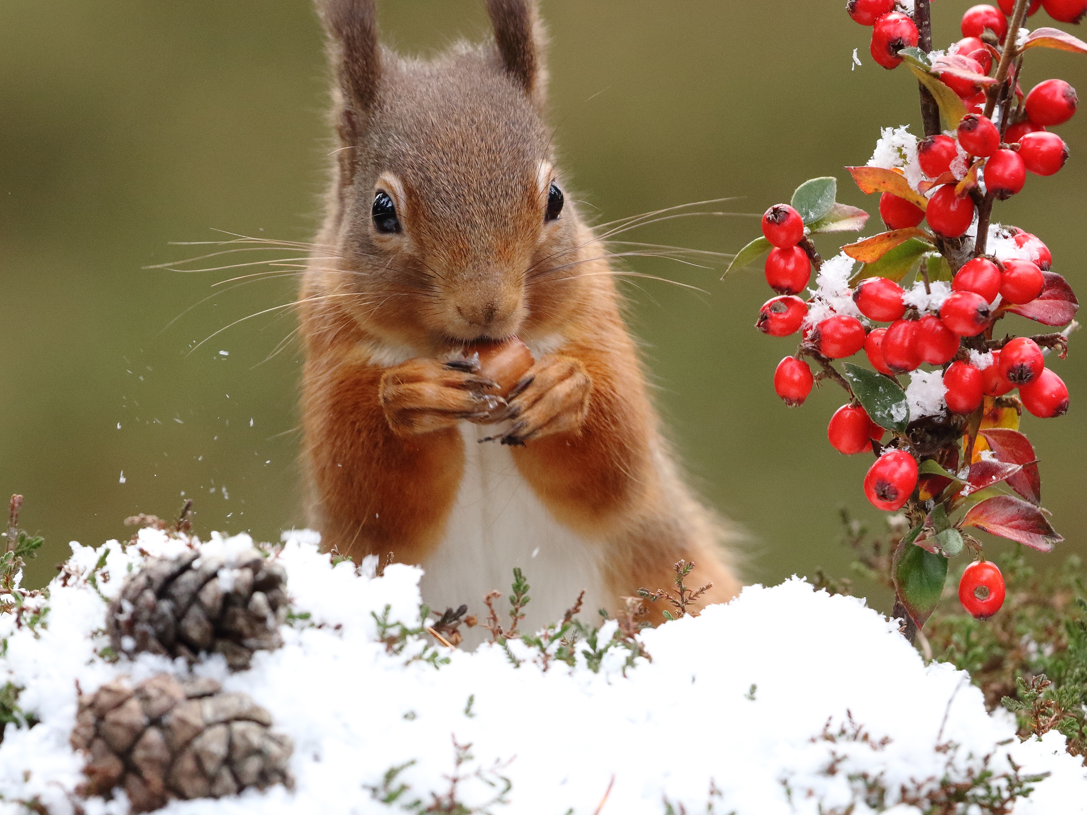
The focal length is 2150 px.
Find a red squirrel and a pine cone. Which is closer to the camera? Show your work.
Red squirrel: pixel (464, 283), depth ≈ 54.5 cm
Pine cone: pixel (178, 740), depth ≈ 41.1 cm
Compare the depths: 41.1 < 54.5
Closer to the camera: pine cone
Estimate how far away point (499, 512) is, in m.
0.59
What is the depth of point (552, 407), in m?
0.54
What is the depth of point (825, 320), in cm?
45.6
